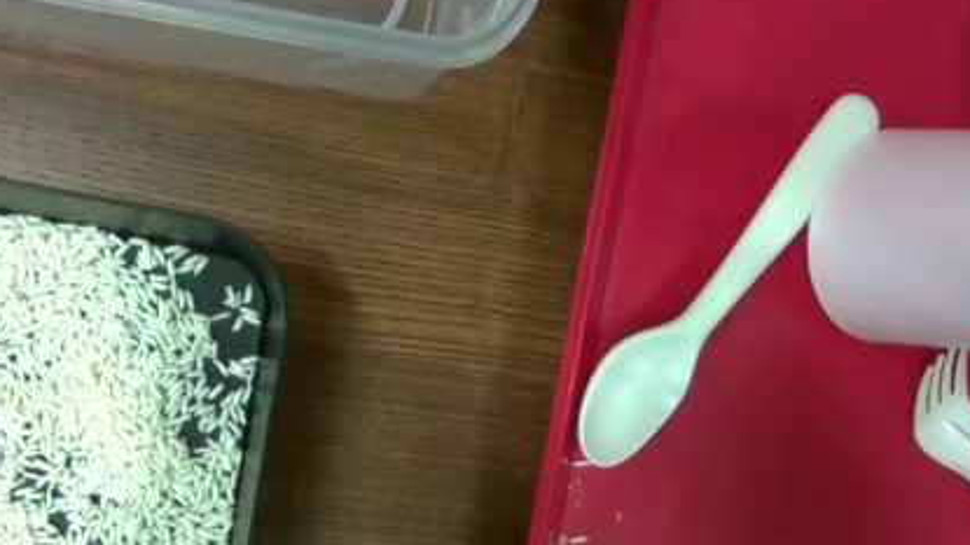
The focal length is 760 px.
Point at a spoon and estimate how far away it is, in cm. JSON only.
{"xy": [643, 375], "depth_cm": 26.0}
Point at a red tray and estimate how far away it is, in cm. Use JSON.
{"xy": [798, 3], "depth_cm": 26.5}
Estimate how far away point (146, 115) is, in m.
0.232
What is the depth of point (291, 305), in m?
0.245
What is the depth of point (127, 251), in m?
0.231
